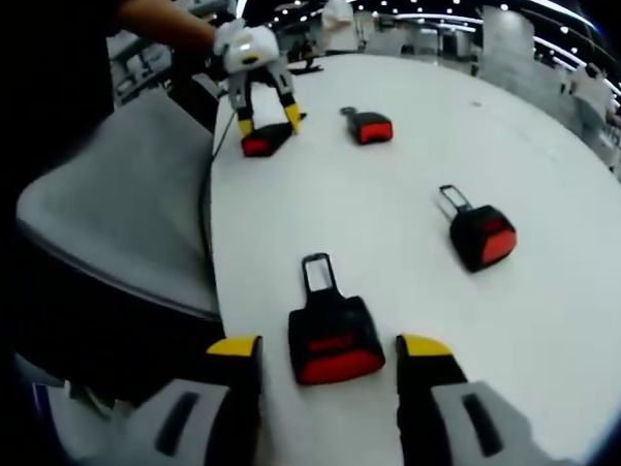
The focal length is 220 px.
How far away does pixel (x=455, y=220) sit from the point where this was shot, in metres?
That's 0.150 m.
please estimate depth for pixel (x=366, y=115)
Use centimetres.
Roughly 27.4 cm.
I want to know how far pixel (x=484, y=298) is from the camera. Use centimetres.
Roughly 12.1 cm.
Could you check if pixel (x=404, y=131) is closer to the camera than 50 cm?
Yes.
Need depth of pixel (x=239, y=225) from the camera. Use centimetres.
Maybe 21.3 cm.
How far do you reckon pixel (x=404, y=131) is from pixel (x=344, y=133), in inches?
Straight line: 3.6 in.
